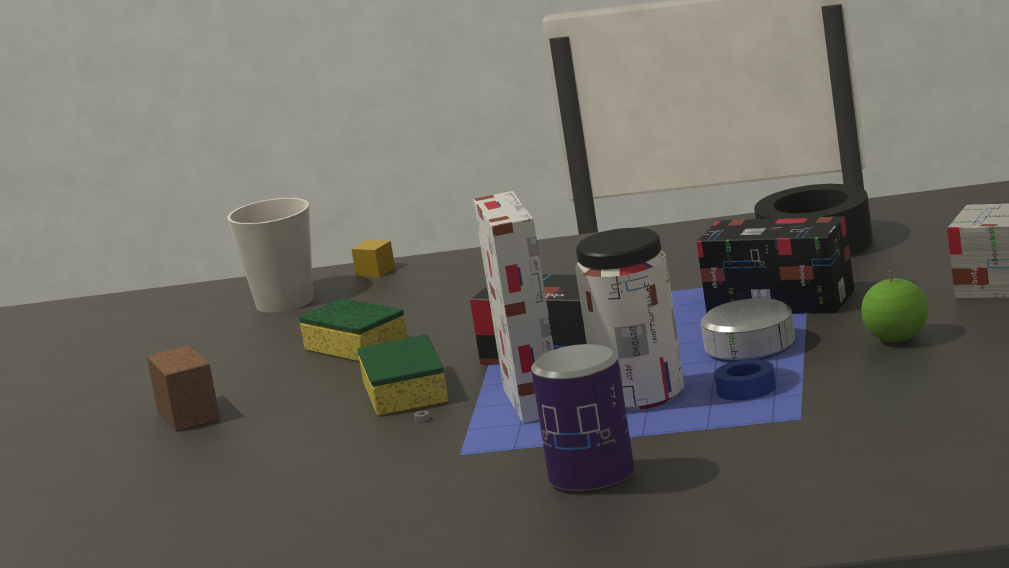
Find the real distance, not the image one, between the cup at pixel (x=275, y=251) and pixel (x=146, y=318). Give it in metres.

About 0.17 m.

Guess how far the can at pixel (x=748, y=329) is from the lens. Give it in metres.

Roughly 3.02 m.

Pixel (x=993, y=264): less than 1 m from camera?

nope

Based on this photo, what's the distance between the sponge at pixel (x=350, y=327) and the box at pixel (x=183, y=388) in metres?

Around 0.20 m.

Please estimate how far pixel (x=356, y=350) lies from the can at pixel (x=748, y=329). Give it in metres.

Roughly 0.41 m in a straight line.

Where along the depth axis is the box at pixel (x=183, y=388), counting from the camera in metres?

The depth is 3.08 m.

